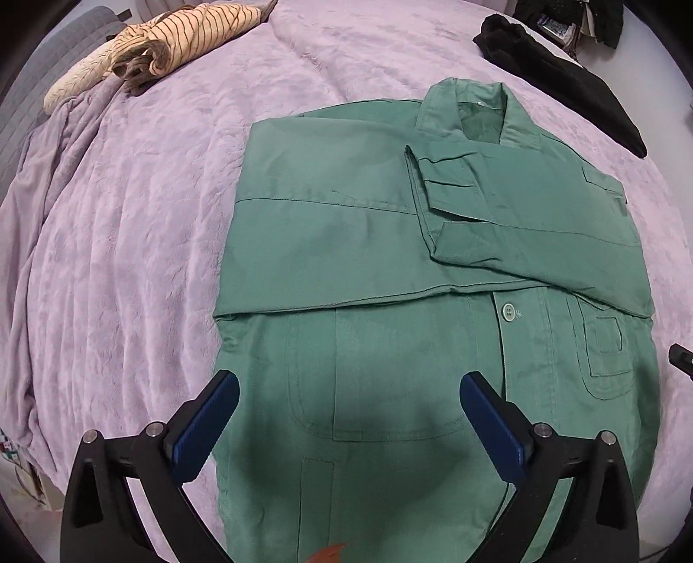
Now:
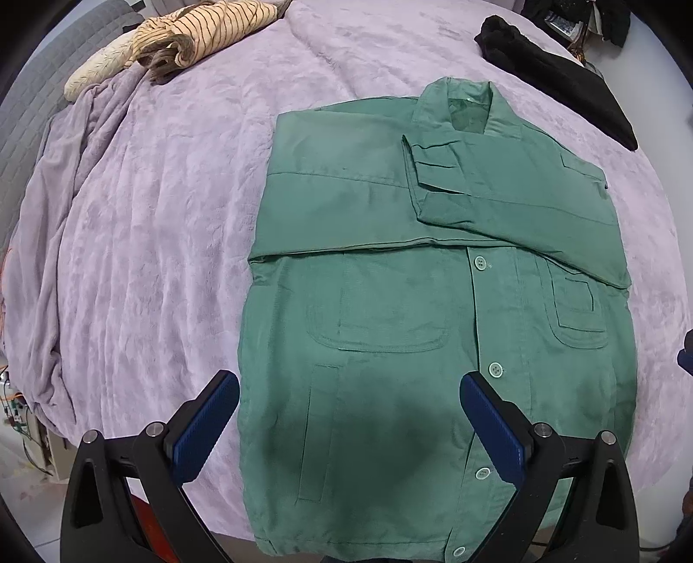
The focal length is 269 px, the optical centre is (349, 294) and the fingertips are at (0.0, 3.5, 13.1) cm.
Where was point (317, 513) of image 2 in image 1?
out of view
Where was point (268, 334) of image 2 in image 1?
[243, 420]
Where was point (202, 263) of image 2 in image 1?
[161, 318]
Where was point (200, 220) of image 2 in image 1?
[159, 260]
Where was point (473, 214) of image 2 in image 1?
[499, 249]
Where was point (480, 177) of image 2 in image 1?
[502, 199]
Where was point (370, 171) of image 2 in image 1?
[366, 194]
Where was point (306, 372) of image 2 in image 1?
[294, 468]
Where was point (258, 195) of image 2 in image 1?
[224, 228]
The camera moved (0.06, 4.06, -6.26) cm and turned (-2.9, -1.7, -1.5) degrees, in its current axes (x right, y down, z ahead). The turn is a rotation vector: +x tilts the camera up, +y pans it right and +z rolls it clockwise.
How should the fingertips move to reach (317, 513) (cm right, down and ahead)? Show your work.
Same point in image 1: out of view, so can't triangulate
Depth by eye ~ 18.7 cm
Right of the camera ~ -2.9 cm
Down from the camera ~ 20.3 cm
From the fingertips = (right, down, depth) - fingertips = (-2.9, 20.3, 18.7) - (0.0, 3.5, 13.1) = (-2.9, 16.8, 5.6) cm
Is that point where the fingertips would close? no
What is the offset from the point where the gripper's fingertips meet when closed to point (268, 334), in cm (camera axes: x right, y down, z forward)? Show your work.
Same point in image 1: (243, 420)
Lens distortion: too large to triangulate
Depth by eye ~ 22.9 cm
Right of the camera ~ -7.1 cm
Down from the camera ~ 3.5 cm
From the fingertips = (right, down, depth) - fingertips = (-7.1, 3.5, 22.9) - (0.0, 3.5, 13.1) = (-7.1, 0.0, 9.8) cm
Is that point where the fingertips would close? no
